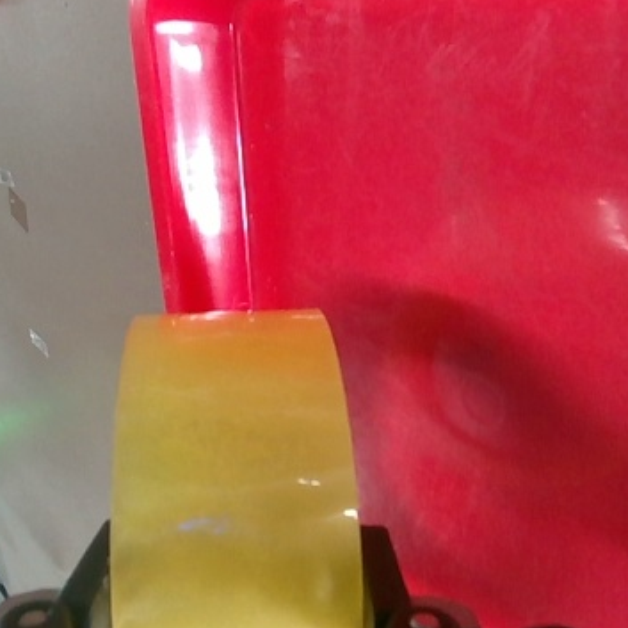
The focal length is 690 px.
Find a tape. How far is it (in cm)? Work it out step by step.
Location: (233, 547)
Opposite edges: (112, 523), (356, 523)
Span in pixels = 356 - 112 = 244 px
Real span ≈ 4.8 cm
Distance from the camera = focal length × real span / span in pixels = 690 × 4.8 / 244 = 13.6 cm
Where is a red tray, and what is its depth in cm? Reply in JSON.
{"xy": [531, 128], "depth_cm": 16.8}
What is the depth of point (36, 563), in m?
0.82
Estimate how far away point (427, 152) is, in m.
0.19
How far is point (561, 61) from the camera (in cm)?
15.7
